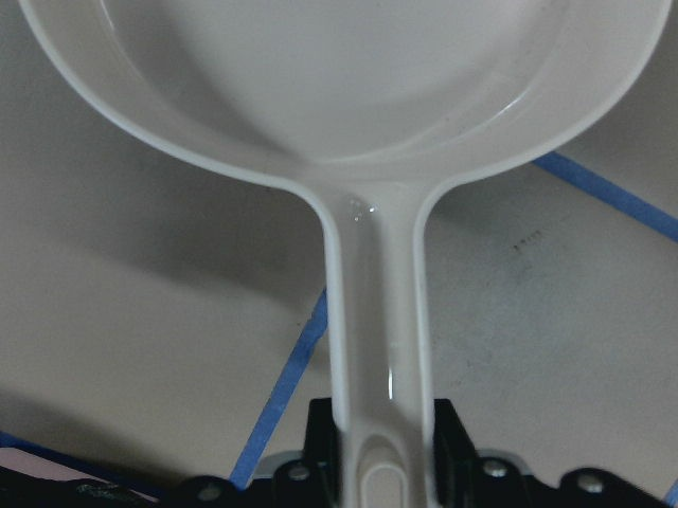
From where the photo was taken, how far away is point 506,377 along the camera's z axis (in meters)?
0.26

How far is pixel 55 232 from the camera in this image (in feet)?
0.72

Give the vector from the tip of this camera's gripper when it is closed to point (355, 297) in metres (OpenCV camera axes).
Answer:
(-0.008, -0.044, -0.008)

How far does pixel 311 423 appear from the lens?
0.461 ft

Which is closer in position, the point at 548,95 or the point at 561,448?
the point at 548,95

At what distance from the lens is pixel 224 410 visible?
0.809 ft

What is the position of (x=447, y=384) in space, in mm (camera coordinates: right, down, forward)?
(55, 67, 255)

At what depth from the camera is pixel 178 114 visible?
195mm

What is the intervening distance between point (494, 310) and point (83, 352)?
0.20 m

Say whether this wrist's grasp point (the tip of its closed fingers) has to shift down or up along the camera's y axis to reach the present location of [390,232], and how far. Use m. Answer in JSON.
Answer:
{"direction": "up", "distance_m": 0.065}

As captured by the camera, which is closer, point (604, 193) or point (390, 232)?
point (390, 232)

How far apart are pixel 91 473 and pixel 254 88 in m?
0.21

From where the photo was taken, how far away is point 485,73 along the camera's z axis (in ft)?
0.68

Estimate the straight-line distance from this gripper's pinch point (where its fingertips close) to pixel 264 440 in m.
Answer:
0.11

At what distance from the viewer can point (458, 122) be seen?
0.21 m

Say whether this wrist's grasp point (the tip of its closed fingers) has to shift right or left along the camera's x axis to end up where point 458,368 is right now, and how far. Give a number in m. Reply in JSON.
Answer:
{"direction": "right", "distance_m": 0.047}

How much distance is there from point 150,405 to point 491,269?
18.1cm

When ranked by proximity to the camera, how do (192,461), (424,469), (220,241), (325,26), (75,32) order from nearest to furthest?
(424,469) < (75,32) < (325,26) < (220,241) < (192,461)

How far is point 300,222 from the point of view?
0.23 m

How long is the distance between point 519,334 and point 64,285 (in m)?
0.22

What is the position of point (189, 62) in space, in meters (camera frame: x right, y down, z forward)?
(-0.062, -0.079, 0.200)

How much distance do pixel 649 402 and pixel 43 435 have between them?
317 mm

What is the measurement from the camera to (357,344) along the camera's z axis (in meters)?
0.15

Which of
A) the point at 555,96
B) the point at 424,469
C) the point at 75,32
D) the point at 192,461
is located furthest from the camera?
the point at 192,461

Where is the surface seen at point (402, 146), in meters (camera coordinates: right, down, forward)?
(0.026, -0.047, 0.210)

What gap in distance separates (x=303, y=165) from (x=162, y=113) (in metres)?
0.06

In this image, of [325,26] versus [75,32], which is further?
[325,26]
